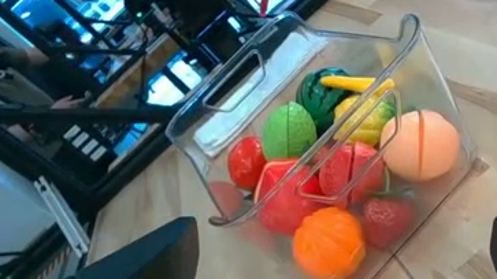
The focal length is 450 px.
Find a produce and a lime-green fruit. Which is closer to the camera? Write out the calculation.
Produce: pixel (327, 237), depth ~ 27.7 cm
Lime-green fruit: pixel (288, 129), depth ~ 37.1 cm
Depths: 27.7 < 37.1
Closer: produce
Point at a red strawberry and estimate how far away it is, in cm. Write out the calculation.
Position in the image: (389, 214)
Endpoints: (389, 198), (389, 246)
Size in pixels = 246 - 198 = 48 px
Real size ~ 3.1 cm
Depth = focal length * real size / size in pixels = 450 * 3.1 / 48 = 29.1 cm
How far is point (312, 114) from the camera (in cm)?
39.2
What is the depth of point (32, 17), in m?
3.285
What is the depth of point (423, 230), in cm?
29.2
